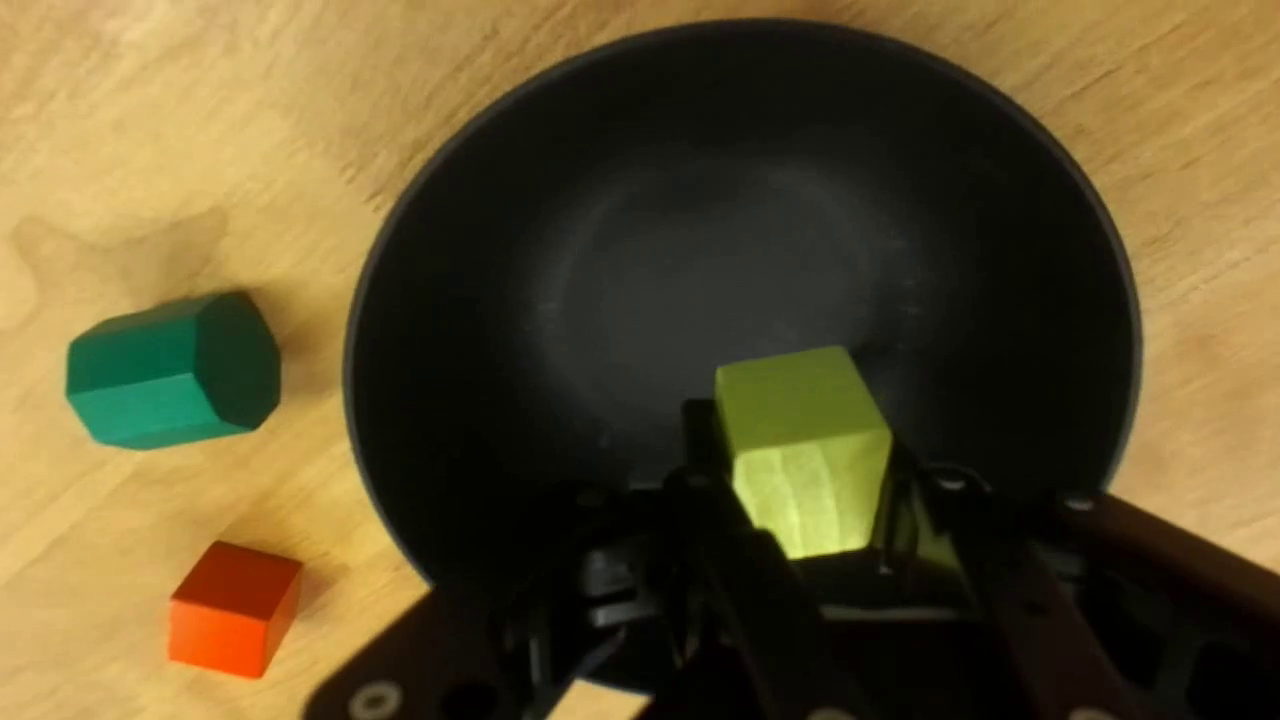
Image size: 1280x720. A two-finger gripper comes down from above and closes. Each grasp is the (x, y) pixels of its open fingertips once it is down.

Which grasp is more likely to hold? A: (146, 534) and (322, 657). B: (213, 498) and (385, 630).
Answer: A

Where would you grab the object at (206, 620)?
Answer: [[169, 575], [323, 613]]

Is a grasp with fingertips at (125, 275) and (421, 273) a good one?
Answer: No

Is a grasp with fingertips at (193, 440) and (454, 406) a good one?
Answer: No

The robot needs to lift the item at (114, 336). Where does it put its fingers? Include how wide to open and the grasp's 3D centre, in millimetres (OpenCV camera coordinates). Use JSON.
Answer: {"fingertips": [[59, 353], [338, 358]], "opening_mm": 85, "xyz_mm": [-134, -3, 221]}

